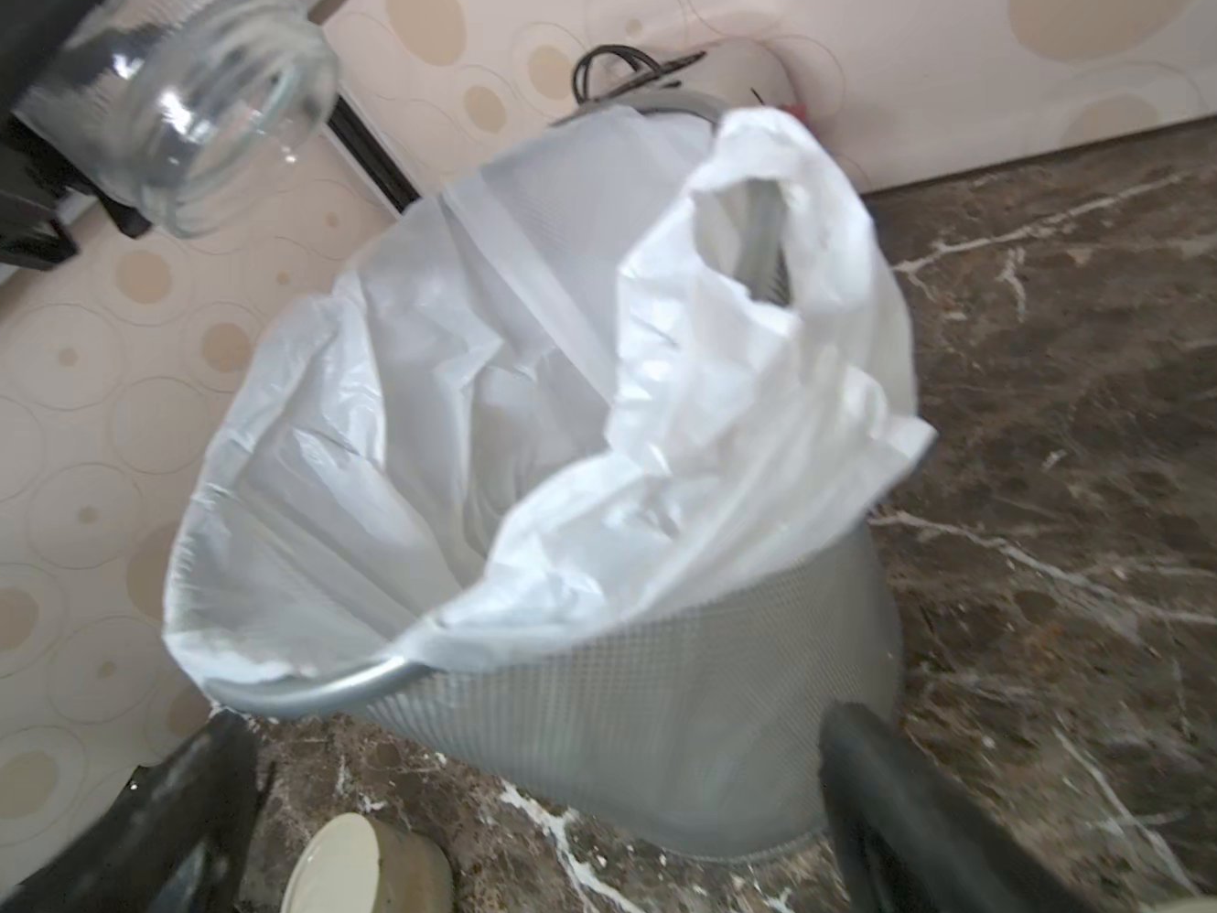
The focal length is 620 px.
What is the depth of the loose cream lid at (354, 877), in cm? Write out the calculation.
Physical size ≈ 9.8 cm
Endpoints: (290, 877), (451, 877)
Size in pixels = 451 − 290 = 161 px
Distance = focal length × physical size / size in pixels = 620 × 9.8 / 161 = 37.7 cm
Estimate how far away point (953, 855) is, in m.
0.07
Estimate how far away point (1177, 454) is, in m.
0.32
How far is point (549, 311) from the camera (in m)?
0.36
